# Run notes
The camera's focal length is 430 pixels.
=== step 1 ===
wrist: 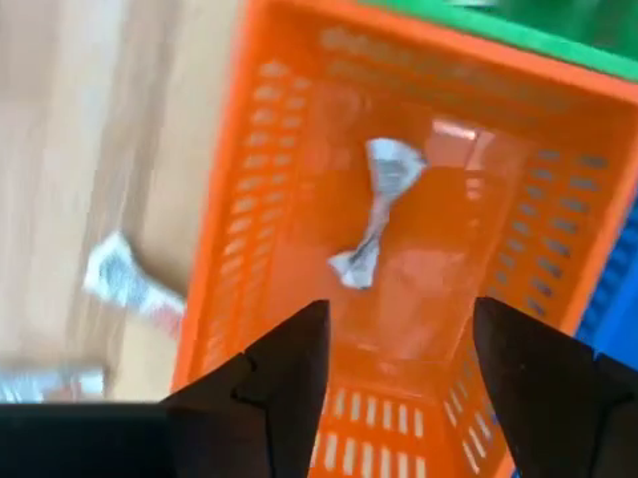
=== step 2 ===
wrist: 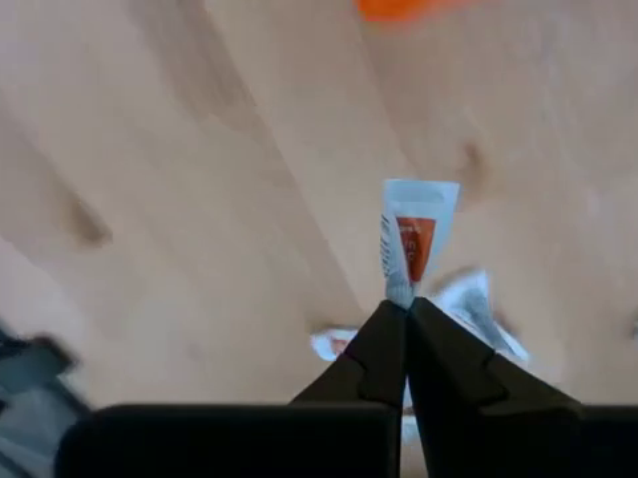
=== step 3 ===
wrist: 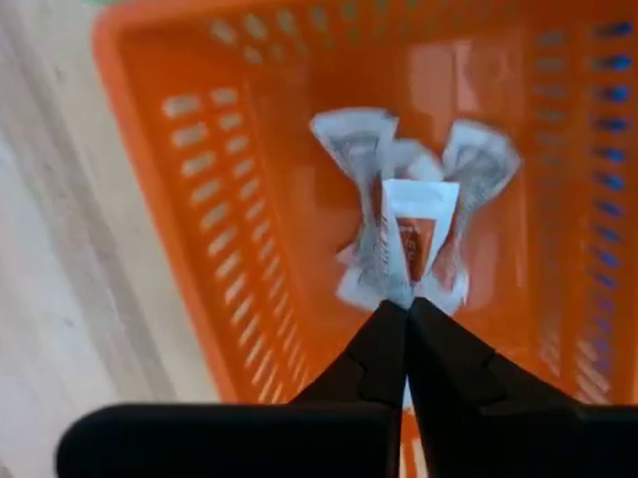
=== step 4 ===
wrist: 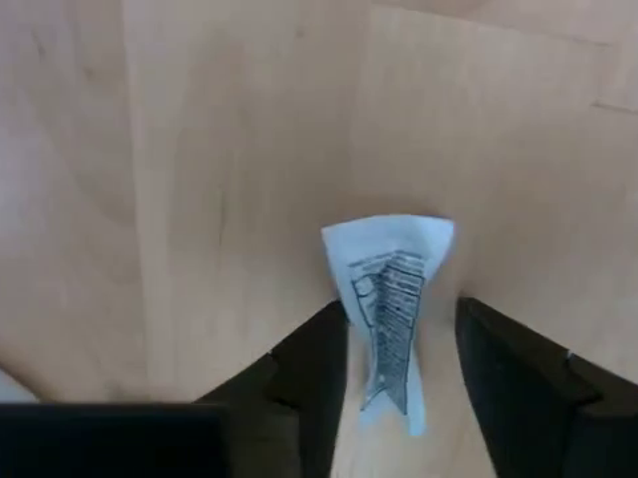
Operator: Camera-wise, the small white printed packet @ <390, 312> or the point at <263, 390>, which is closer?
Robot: the point at <263, 390>
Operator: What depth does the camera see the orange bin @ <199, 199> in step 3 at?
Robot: 10.7 centimeters
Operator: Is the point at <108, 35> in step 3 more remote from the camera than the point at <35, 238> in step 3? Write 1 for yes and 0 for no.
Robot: 0
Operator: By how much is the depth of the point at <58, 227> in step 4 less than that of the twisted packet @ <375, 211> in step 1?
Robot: 5.7 centimeters
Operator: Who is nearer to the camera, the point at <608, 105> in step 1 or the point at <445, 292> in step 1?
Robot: the point at <608, 105> in step 1
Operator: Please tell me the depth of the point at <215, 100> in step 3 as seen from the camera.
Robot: 11.8 centimeters
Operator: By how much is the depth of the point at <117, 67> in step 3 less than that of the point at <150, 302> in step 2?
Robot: 14.1 centimeters
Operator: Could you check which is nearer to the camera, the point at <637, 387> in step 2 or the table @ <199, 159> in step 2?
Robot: the table @ <199, 159> in step 2
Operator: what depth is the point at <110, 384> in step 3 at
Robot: 18.8 centimeters
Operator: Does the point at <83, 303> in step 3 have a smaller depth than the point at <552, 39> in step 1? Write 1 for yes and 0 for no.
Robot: 0
